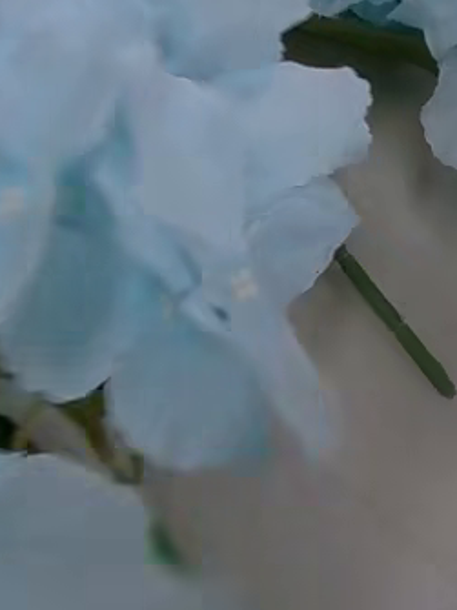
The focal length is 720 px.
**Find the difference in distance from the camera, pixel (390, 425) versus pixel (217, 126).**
The gap is 5.1 inches.

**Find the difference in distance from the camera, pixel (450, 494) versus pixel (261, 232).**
The gap is 4.9 inches.

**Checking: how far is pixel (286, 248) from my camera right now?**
The camera is 4.7 inches from pixel (286, 248).

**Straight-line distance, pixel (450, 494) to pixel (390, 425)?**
About 1.3 inches apart.

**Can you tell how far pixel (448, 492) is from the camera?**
Maybe 9.5 inches.

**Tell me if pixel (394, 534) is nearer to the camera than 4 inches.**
Nope

